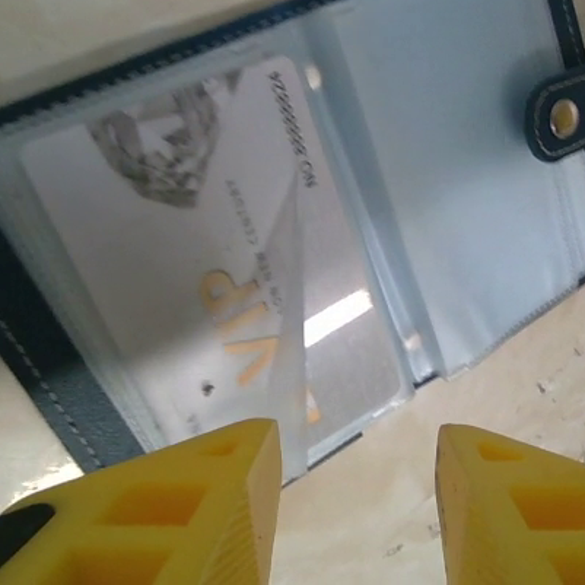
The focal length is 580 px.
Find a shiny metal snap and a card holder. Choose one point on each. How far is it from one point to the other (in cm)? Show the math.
Shiny metal snap: pixel (563, 114), depth ≈ 14.3 cm
Card holder: pixel (420, 111), depth ≈ 14.2 cm
Offset across the image ≈ 3.6 cm
Depth offset = 14.3 − 14.2 = 0.1 cm
Distance = √(offset across the image² + depth offset²) = √(3.6² + 0.1²) = 3.6 cm
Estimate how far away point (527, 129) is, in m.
0.141
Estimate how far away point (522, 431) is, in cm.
18.4
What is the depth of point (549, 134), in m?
0.142
